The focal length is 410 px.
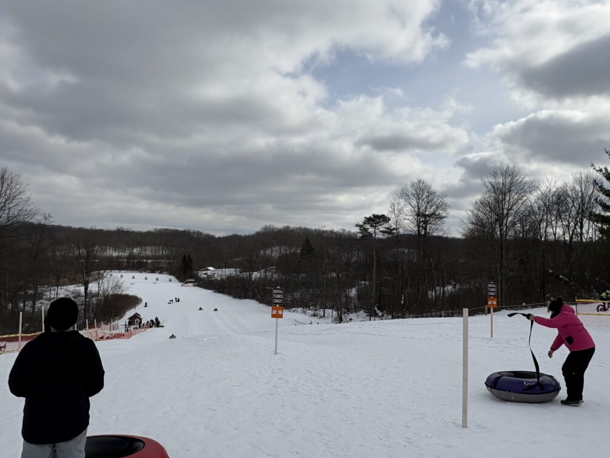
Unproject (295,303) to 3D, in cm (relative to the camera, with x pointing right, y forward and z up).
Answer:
(-186, 7817, -1427)

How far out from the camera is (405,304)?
5197 centimetres

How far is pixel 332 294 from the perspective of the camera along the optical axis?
217ft

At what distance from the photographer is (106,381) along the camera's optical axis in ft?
32.2

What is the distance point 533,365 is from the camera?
1202 centimetres

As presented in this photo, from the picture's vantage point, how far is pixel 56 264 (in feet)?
176

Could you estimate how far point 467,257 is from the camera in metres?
52.6

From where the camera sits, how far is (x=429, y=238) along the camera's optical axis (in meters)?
48.4

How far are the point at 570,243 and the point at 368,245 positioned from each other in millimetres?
23325

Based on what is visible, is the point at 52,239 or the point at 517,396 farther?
the point at 52,239

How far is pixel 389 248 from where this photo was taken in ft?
180

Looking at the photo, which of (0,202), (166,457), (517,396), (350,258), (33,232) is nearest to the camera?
(166,457)

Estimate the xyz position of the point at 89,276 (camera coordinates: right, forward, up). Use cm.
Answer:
(-2773, 5249, -614)

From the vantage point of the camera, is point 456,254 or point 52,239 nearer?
point 52,239

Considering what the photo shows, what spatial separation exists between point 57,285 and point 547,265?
206 feet

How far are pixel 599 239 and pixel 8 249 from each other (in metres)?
56.9

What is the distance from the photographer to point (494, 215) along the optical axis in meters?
40.1

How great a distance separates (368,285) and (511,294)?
2251cm

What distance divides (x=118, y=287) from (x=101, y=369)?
63710 millimetres

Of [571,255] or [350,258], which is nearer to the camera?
[571,255]

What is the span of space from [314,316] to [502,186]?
33.4m

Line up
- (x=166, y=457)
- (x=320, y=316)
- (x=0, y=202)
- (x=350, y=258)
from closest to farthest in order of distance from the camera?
(x=166, y=457), (x=0, y=202), (x=320, y=316), (x=350, y=258)

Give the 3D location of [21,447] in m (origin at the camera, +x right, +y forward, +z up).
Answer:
(-4.00, 5.77, -3.08)
